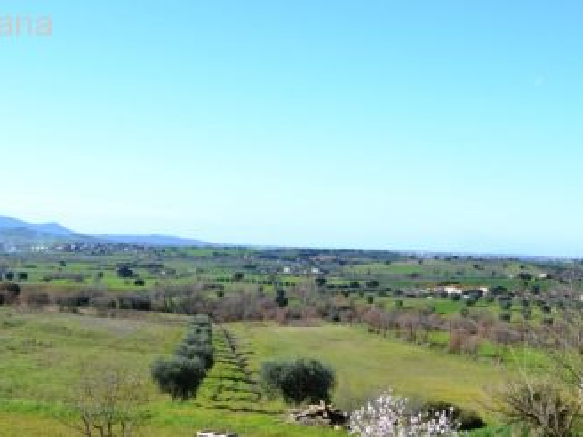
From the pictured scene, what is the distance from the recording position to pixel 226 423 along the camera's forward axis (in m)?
41.1

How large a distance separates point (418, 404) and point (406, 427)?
79.6 ft

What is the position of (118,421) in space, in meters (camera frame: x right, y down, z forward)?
(-6.91, 8.11, 34.69)

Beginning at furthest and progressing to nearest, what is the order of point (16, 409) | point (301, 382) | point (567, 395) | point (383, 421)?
1. point (301, 382)
2. point (16, 409)
3. point (567, 395)
4. point (383, 421)

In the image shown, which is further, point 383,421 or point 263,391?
point 263,391

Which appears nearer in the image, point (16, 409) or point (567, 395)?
point (567, 395)

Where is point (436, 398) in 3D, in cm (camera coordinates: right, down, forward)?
(853, 1064, 5160)

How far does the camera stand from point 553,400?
27.6m

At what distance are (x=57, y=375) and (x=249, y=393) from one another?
13.6m

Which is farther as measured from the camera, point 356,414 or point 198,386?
point 198,386

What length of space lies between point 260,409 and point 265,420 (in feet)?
28.6

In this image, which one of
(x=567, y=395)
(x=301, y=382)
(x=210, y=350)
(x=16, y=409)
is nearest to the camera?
(x=567, y=395)

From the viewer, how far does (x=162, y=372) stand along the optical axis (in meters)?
57.2

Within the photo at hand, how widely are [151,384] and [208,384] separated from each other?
635cm

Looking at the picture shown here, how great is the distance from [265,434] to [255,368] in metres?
39.5

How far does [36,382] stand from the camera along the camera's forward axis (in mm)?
56300

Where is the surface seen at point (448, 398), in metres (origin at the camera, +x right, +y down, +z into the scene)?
(9.77, 11.21, 54.40)

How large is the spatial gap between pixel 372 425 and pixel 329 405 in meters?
29.2

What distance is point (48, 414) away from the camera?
41.7 metres

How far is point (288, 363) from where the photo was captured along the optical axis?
57223 millimetres

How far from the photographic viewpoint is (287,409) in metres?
50.8

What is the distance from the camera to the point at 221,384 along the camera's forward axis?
66.7 metres

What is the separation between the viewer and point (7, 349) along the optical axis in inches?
3052
